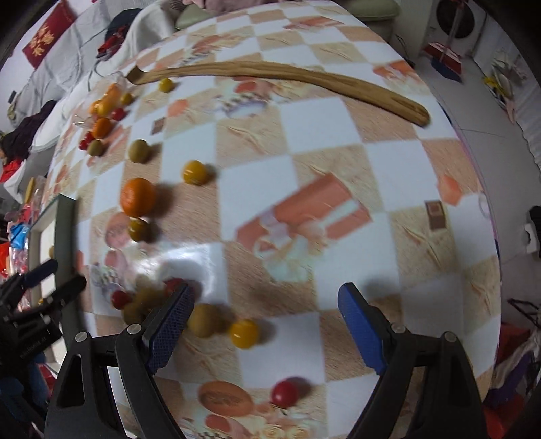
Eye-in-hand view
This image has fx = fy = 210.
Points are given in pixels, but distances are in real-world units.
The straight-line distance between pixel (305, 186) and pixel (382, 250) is 7.8 centimeters.
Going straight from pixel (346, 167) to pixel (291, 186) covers 4.9 centimeters.
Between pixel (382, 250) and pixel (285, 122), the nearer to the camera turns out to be pixel (382, 250).
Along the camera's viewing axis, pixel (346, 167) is 15.6 centimeters out.
